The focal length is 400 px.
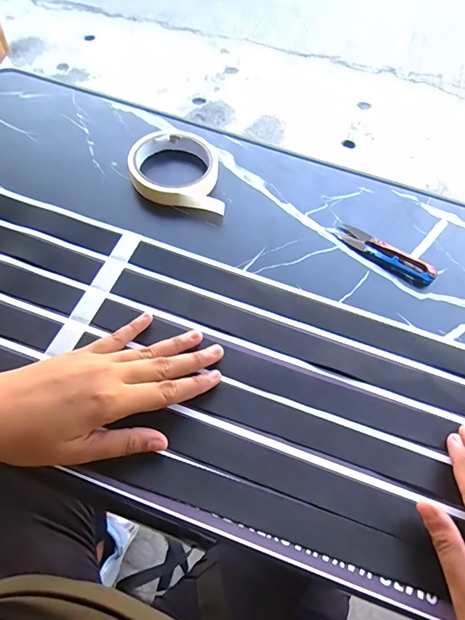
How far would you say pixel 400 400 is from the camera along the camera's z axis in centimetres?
31.9

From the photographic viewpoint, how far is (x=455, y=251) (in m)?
0.405

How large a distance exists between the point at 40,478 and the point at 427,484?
1.382 feet

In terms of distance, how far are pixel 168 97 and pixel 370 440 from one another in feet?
5.747

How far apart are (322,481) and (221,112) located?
1.702 metres

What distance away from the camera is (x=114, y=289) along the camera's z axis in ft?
1.161

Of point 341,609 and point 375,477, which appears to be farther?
point 341,609

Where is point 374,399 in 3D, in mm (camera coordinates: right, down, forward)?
(114, 72, 318)

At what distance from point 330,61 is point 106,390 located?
2104 mm

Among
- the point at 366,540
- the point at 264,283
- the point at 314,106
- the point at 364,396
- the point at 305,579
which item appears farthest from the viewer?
the point at 314,106

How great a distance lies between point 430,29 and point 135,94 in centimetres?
152.1

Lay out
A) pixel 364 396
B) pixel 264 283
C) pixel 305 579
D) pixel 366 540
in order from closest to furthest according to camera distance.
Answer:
pixel 366 540, pixel 364 396, pixel 264 283, pixel 305 579

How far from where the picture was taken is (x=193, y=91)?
1726 mm

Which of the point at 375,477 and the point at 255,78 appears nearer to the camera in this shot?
the point at 375,477

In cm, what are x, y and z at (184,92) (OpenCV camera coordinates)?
(-20.9, -94.3, 172.1)

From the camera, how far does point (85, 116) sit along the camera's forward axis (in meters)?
0.454

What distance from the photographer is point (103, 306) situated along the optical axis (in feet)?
1.129

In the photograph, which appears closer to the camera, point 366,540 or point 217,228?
point 366,540

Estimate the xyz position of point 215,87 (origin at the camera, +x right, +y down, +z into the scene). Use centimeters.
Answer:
(-7.7, -98.7, 175.9)

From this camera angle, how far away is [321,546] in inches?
10.55

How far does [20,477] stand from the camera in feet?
1.513

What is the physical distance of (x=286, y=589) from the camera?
40.5 centimetres

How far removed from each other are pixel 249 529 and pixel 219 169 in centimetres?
34.1
